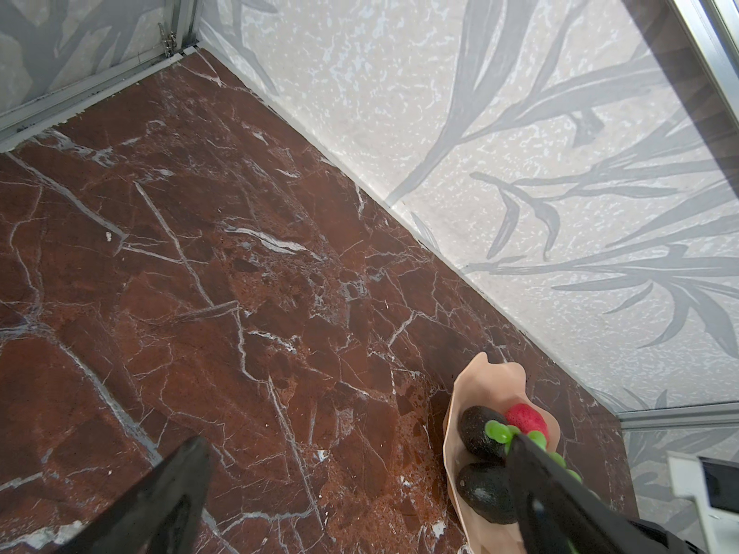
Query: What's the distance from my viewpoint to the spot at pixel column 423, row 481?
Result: The camera sees the spot at pixel column 423, row 481 at a depth of 37.8 centimetres.
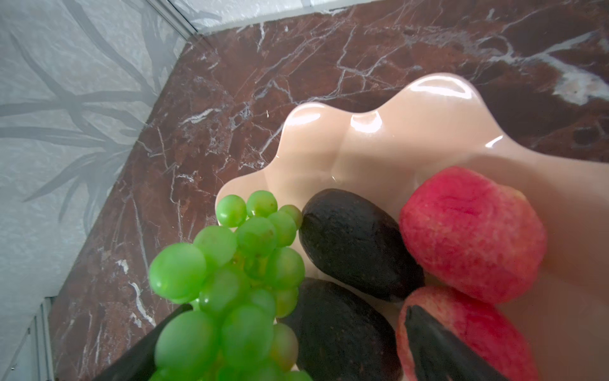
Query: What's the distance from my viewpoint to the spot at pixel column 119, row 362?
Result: The camera sees the spot at pixel column 119, row 362 at a depth of 6.4 centimetres.
